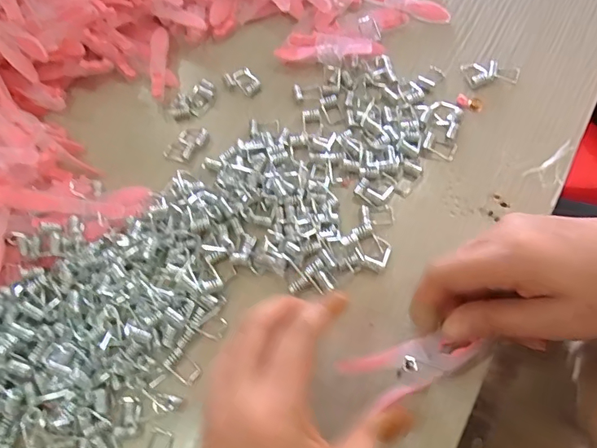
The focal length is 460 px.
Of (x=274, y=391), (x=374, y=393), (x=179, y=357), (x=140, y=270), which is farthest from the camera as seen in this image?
(x=140, y=270)

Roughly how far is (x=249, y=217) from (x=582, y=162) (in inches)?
22.34

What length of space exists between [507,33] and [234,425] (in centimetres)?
35.4

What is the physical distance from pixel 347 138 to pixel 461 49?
122mm

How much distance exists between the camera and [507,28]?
14.73 inches

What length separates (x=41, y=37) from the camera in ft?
1.260

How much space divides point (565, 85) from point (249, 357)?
0.301 meters

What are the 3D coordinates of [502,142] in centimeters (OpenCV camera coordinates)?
(14.4, -5.7, 32.5)

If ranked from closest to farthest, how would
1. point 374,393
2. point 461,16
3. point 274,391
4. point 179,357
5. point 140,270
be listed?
point 274,391, point 374,393, point 179,357, point 140,270, point 461,16

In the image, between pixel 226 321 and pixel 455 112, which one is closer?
pixel 226 321

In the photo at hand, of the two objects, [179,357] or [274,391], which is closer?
[274,391]

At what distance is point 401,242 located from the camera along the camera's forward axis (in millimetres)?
303

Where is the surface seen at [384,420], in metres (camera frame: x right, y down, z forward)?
(0.043, 0.098, 0.229)

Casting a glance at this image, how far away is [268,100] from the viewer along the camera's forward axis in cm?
37.7

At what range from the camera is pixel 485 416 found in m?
0.333

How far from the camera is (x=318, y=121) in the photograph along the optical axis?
35.4 centimetres

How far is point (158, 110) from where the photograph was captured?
0.392 m

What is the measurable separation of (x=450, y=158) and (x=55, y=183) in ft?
0.967

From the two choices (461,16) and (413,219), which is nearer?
(413,219)

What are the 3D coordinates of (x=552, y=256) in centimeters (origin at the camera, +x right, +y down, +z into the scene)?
(11.5, 1.5, 20.7)

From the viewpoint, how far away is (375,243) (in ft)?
0.999

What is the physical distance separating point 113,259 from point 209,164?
9.7 centimetres

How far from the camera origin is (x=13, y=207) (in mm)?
325
